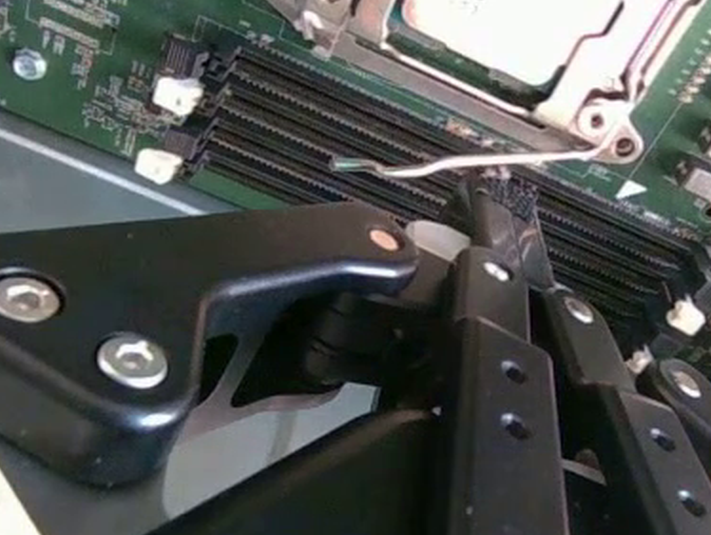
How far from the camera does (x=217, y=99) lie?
0.188 metres

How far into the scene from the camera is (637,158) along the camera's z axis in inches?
7.47

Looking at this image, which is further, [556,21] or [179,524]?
[556,21]

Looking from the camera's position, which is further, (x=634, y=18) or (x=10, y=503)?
(x=634, y=18)

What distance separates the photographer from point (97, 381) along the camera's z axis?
0.072m

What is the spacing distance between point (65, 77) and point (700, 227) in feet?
0.567

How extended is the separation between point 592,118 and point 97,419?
145 millimetres

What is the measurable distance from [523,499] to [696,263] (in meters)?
0.144

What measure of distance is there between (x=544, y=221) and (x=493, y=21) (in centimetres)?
5.9

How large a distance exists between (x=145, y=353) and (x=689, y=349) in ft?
0.625

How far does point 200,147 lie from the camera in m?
0.195

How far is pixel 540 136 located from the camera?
0.616 feet

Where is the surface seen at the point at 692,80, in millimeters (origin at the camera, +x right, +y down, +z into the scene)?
(82, -46, 176)

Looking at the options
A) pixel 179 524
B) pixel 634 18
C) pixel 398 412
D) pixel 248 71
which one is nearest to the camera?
pixel 179 524

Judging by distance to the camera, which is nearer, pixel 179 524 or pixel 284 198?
pixel 179 524

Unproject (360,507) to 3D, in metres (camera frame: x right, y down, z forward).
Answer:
(0.001, 0.024, 0.075)

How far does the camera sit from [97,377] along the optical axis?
73 millimetres

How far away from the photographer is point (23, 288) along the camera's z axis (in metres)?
0.079

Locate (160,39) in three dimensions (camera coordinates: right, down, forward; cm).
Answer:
(-4.8, -5.6, 19.0)

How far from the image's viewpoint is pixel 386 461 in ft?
0.267

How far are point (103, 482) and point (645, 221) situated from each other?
0.166 meters

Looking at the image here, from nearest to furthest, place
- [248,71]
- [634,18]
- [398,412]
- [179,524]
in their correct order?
[179,524] < [398,412] < [634,18] < [248,71]

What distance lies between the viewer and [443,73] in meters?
0.181
